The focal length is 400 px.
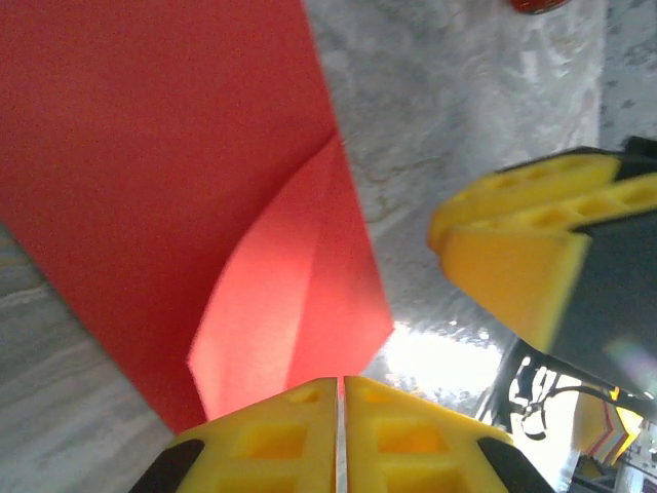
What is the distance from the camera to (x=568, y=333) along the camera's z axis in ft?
0.34

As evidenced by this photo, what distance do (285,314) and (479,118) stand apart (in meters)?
0.16

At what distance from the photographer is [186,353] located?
111 millimetres

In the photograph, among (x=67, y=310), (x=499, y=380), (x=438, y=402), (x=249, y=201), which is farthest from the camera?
(x=499, y=380)

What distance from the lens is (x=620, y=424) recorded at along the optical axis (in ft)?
2.15

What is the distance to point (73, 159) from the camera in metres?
0.08

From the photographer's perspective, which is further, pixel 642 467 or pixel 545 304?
pixel 642 467

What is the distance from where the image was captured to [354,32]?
141mm

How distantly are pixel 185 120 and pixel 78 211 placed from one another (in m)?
0.03

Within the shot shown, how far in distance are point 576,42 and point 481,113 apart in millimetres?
203

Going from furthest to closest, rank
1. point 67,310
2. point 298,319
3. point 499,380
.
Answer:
point 499,380, point 298,319, point 67,310

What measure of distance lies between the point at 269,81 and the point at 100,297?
7.4 cm

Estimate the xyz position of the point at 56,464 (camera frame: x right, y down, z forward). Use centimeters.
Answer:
(-6.3, 4.9, 9.1)

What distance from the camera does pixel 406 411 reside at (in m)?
0.07

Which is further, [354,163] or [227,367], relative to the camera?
[354,163]

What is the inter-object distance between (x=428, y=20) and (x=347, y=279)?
0.387 ft

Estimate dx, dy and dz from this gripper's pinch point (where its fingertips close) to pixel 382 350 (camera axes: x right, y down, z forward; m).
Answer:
(0.021, 0.013, 0.094)

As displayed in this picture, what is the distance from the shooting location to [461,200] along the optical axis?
0.14 metres

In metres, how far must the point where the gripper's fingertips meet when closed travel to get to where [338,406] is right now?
0.02

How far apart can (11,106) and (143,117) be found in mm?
25

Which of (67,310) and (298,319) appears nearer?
(67,310)

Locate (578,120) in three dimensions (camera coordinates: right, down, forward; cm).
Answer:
(24.1, -12.4, 39.2)

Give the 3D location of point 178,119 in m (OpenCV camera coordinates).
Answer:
(-0.039, -0.032, 0.099)

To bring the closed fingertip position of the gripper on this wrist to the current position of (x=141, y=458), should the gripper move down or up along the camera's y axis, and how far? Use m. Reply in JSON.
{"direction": "down", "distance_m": 0.021}

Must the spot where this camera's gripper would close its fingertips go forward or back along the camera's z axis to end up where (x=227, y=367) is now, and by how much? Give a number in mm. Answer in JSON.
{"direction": "forward", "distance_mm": 29}

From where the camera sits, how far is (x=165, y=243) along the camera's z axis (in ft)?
0.34

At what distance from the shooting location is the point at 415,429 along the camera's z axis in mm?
71
